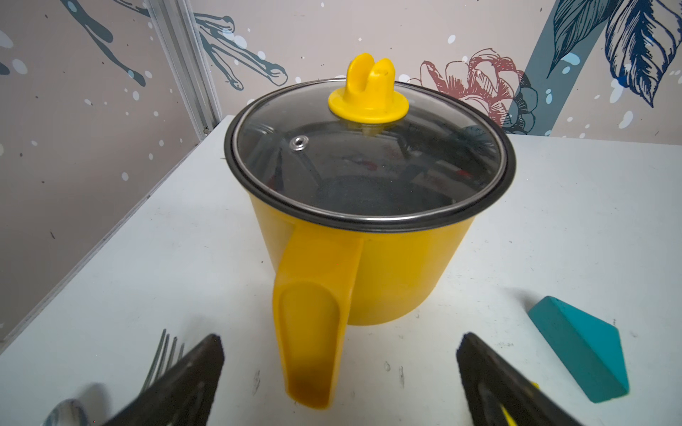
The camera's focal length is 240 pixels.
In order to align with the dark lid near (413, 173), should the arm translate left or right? Right
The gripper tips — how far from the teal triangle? About 19 centimetres
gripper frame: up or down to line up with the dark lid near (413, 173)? Up
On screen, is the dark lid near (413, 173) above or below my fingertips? Above
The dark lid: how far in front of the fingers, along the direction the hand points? About 4 centimetres
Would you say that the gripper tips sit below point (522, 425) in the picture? No
